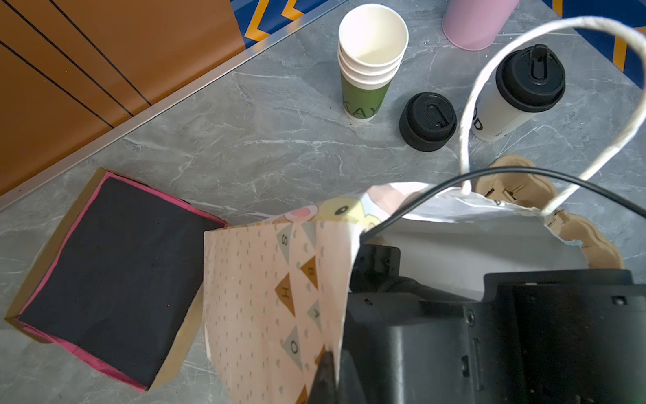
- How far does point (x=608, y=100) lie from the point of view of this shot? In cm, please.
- approximately 48 cm
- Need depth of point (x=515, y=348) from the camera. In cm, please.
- approximately 14 cm
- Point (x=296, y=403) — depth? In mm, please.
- approximately 108 mm
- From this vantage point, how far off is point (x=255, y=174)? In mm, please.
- approximately 455 mm
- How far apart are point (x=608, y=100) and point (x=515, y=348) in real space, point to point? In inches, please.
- approximately 23 in
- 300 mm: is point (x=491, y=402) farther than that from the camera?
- no
